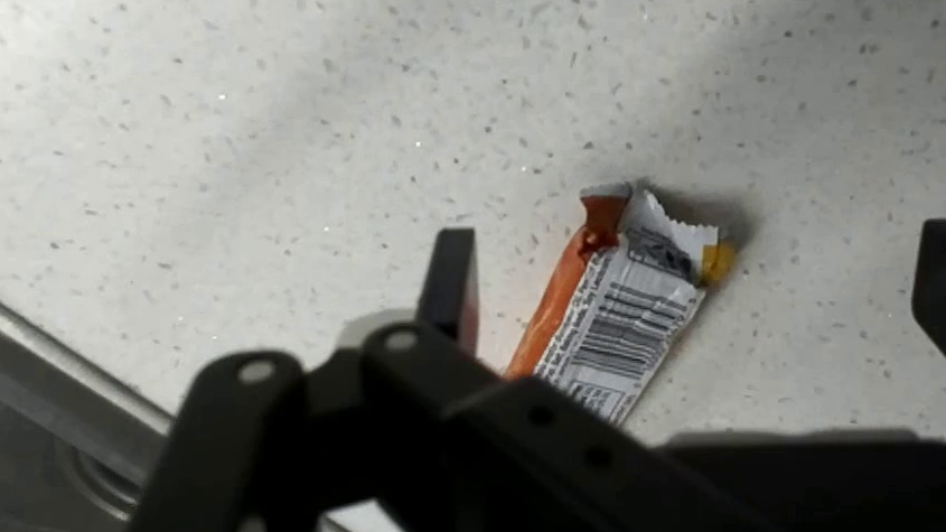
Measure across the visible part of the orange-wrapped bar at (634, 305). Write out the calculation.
Real size ~ 4.4 cm
Opposite edges: (555, 271), (686, 328)
Apparent size = sqrt((686 - 555)**2 + (328 - 271)**2) = 143 px
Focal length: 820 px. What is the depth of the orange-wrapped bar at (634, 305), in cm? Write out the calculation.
Depth = focal length * real size / apparent size = 820 * 4.4 / 143 = 25.2 cm
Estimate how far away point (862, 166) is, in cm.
22.9
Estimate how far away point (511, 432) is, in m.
0.090
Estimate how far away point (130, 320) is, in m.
0.284
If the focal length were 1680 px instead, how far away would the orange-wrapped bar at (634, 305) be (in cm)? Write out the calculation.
Depth = focal length * real size / apparent size = 1680 * 4.4 / 143 = 51.7 cm
